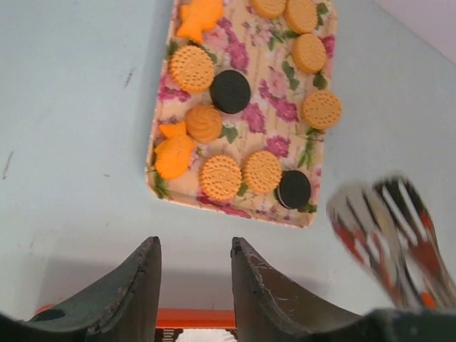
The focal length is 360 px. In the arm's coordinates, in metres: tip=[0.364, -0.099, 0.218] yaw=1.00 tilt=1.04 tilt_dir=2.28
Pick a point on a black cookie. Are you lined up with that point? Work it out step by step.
Black cookie: pixel (230, 92)
Going straight down, the gripper lands at: (100, 241)
Gap right in the picture ≈ 0.128 m
Gap up in the picture ≈ 0.155 m
Picture right, in the arm's axes = (cos(yaw), sin(yaw)) = (cos(1.00), sin(1.00)) = (0.540, 0.841)
Picture up, in the arm's axes = (-sin(yaw), cos(yaw)) = (-0.841, 0.540)
Move = gap right × picture right + gap up × picture up = 0.128 × (0.540, 0.841) + 0.155 × (-0.841, 0.540) = (-0.061, 0.191) m
Goal = tip + move = (0.364, -0.099) + (-0.061, 0.191) = (0.303, 0.092) m
Length of the move = √((-0.061)² + 0.191²) = 0.201 m
Lined up (within 0.02 m)? 0.201 ≥ 0.02, so no
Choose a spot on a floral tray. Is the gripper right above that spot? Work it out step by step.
Floral tray: pixel (248, 44)
Going straight down, the gripper lands at: (100, 241)
Gap right in the picture ≈ 0.158 m
Gap up in the picture ≈ 0.222 m
Picture right, in the arm's axes = (cos(yaw), sin(yaw)) = (cos(1.00), sin(1.00)) = (0.540, 0.841)
Picture up, in the arm's axes = (-sin(yaw), cos(yaw)) = (-0.841, 0.540)
Move = gap right × picture right + gap up × picture up = 0.158 × (0.540, 0.841) + 0.222 × (-0.841, 0.540) = (-0.101, 0.253) m
Goal = tip + move = (0.364, -0.099) + (-0.101, 0.253) = (0.263, 0.154) m
Length of the move = √((-0.101)² + 0.253²) = 0.272 m
Lined up (within 0.02 m)? 0.272 ≥ 0.02, so no
